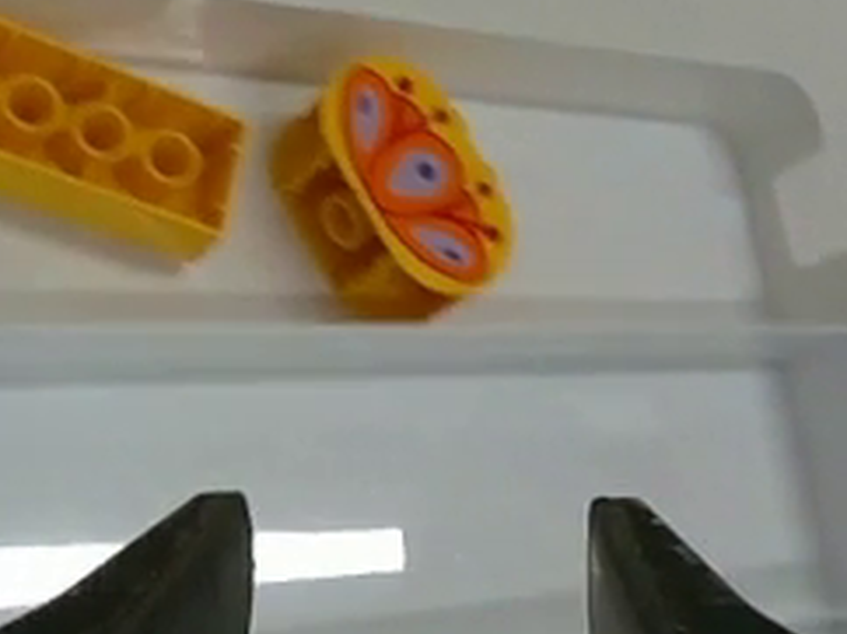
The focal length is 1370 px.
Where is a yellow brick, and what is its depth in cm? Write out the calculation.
Position in the image: (85, 138)
Opposite edges: (60, 218), (122, 73)
Apparent span = sqrt((122 - 60)**2 + (218 - 73)**2) = 158 px
Physical span ~ 3.6 cm
Depth = focal length * physical span / apparent span = 1370 * 3.6 / 158 = 31.2 cm
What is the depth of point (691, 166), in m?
0.426
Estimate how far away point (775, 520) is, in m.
0.404
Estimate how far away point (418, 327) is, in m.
0.342
